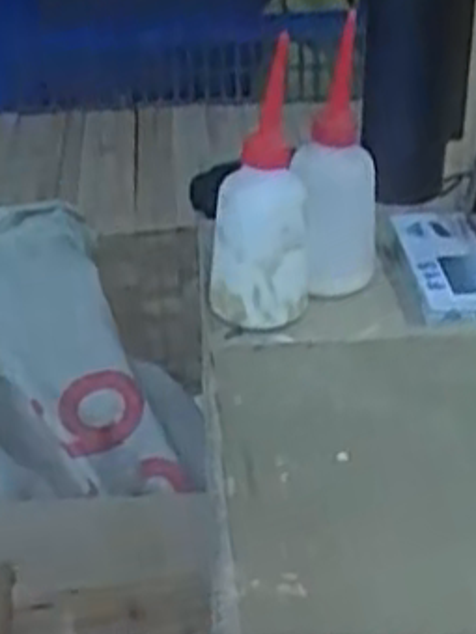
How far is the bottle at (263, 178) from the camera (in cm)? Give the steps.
Opposite edges: (282, 32), (280, 328)
Physical size ≈ 18.3 cm
Size in pixels = √((282 - 280)² + (328 - 32)²) = 296 px
Focal length ≈ 1210 px
Depth = focal length × physical size / size in pixels = 1210 × 18.3 / 296 = 74.8 cm
